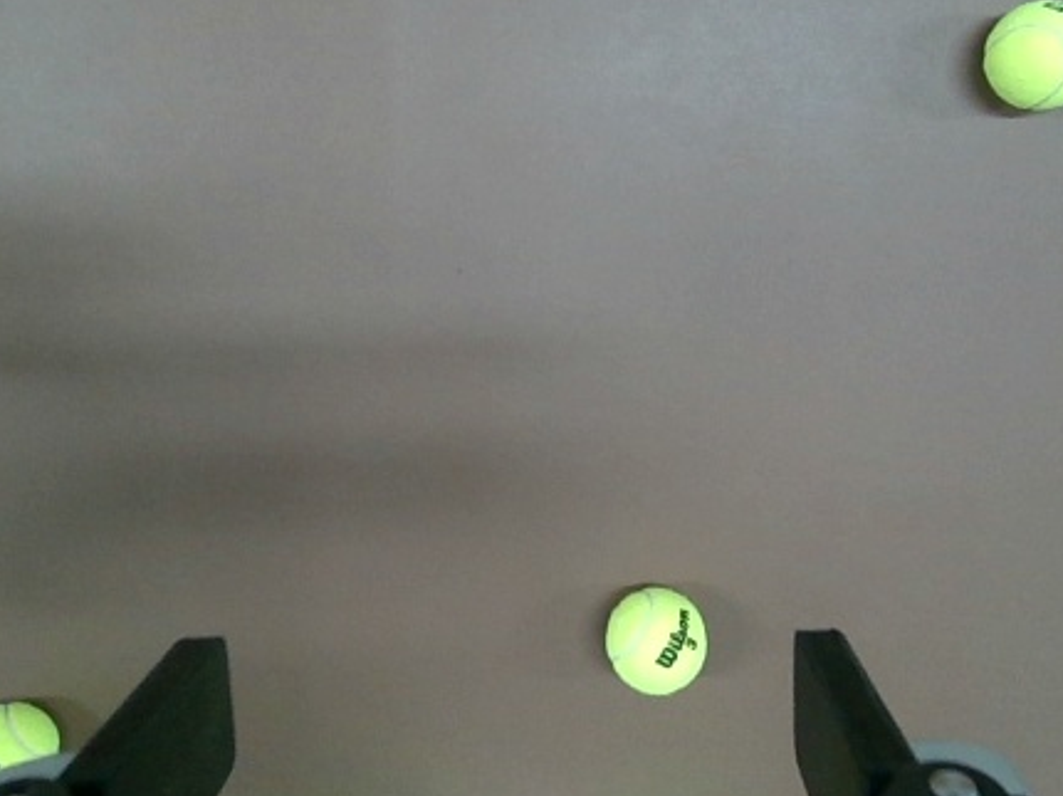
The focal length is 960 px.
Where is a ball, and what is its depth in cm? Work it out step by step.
Position in the image: (1046, 48)
Opposite edges: (1043, 1), (1043, 110)
Apparent size = 110 - 1 = 109 px
Real size ~ 6.5 cm
Depth = focal length * real size / apparent size = 960 * 6.5 / 109 = 57.2 cm
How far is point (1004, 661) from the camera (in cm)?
67.8
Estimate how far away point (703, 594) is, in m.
0.674
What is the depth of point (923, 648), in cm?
67.7
